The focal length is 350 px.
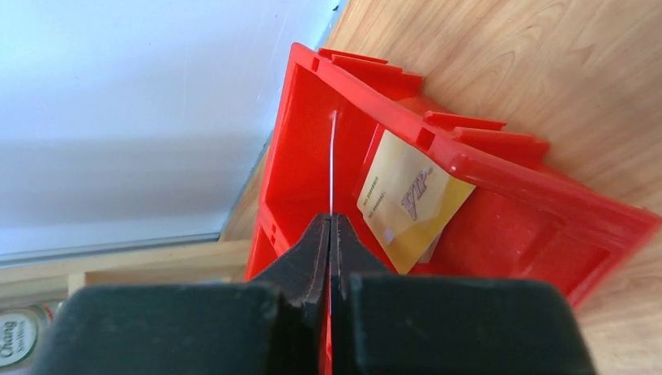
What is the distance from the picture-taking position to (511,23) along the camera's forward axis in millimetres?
173

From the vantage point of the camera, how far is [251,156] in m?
0.511

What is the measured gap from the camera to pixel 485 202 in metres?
0.185

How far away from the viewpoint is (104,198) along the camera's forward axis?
0.500 metres

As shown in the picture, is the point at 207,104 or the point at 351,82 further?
the point at 207,104

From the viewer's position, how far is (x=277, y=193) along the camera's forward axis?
251 millimetres

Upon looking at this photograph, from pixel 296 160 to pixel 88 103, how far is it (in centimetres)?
24.7

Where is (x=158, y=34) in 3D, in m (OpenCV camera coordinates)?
(-0.149, -0.132, 0.296)

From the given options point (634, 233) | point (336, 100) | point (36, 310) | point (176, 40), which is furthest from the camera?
point (36, 310)

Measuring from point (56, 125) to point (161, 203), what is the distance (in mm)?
227

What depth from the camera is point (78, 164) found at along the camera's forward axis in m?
0.416

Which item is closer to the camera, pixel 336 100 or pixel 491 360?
pixel 491 360

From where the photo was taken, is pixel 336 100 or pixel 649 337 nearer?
pixel 649 337

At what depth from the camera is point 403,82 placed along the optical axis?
0.690ft

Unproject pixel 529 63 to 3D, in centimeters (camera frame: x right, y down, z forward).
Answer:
(9.6, -6.0, 16.6)

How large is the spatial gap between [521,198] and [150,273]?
428mm

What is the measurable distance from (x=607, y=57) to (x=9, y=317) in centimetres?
52.7

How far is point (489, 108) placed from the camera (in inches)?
7.29

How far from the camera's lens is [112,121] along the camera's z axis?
37.2 centimetres

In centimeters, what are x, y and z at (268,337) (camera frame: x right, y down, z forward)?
(-0.6, 1.4, 3.3)

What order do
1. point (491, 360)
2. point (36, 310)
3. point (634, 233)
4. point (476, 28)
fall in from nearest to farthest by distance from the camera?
point (491, 360) < point (634, 233) < point (476, 28) < point (36, 310)

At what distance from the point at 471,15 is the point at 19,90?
0.374 metres

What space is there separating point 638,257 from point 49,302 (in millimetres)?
500
